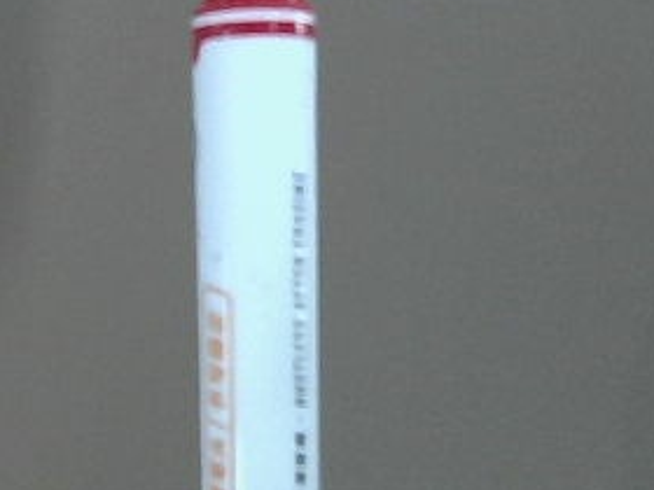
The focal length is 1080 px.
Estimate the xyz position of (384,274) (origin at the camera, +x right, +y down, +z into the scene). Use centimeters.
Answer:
(1.4, 0.7, 27.3)

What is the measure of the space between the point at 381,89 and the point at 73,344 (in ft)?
0.323

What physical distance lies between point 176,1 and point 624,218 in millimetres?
124

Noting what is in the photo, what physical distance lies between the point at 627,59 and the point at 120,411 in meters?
0.153

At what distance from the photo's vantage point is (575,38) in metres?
0.278

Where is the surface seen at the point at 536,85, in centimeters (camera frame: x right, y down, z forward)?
(5.1, -4.0, 27.7)

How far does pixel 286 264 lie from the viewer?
4.78 inches

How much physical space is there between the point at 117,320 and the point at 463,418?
3.54 inches

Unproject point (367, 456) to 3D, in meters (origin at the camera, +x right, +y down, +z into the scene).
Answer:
(0.010, 0.053, 0.275)

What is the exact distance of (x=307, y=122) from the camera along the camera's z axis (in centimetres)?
12.3

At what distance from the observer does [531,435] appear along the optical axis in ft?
0.924

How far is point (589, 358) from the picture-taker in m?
0.283

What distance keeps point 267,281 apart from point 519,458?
0.177 m

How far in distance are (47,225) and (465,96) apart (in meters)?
0.108

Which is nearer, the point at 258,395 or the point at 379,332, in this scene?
the point at 258,395

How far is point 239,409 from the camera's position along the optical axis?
12.2 centimetres

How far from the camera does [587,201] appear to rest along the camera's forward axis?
28.1 cm

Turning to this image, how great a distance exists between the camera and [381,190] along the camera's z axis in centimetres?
27.2

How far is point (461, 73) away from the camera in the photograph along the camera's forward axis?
10.78 inches
